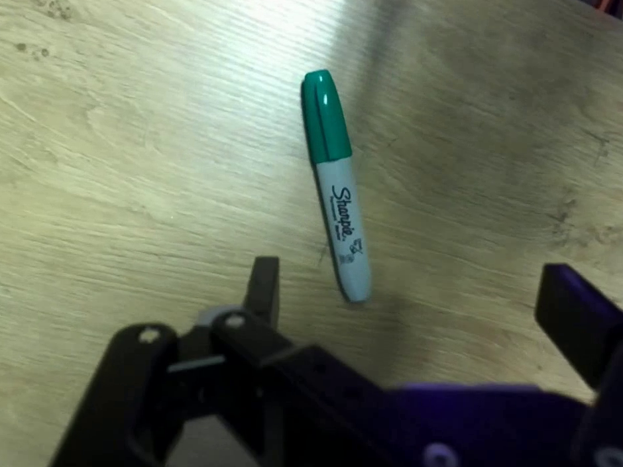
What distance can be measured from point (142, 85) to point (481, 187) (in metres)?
0.218

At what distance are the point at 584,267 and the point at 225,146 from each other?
255mm

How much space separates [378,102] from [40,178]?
0.204 m

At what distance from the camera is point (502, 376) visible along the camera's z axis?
340 millimetres

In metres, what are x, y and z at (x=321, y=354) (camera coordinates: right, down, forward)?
(0.002, 0.025, 0.099)

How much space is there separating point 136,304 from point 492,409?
0.248m

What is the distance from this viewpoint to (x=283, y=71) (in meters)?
0.289

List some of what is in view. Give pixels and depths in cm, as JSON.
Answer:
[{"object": "lettering", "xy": [342, 212], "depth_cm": 29.2}, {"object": "marker", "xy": [337, 185], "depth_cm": 29.0}]

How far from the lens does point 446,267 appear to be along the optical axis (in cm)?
32.2

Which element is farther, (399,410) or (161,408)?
(161,408)

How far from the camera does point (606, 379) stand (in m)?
0.093

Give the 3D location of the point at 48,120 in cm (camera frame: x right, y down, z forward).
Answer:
(-14.9, -6.4, 27.5)

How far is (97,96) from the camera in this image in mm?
277

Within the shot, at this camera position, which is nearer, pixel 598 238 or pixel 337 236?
pixel 337 236

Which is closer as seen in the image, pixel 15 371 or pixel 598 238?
pixel 15 371

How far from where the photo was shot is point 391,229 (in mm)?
313

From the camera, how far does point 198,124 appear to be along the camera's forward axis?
28.7 cm

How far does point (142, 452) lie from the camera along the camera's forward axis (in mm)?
83
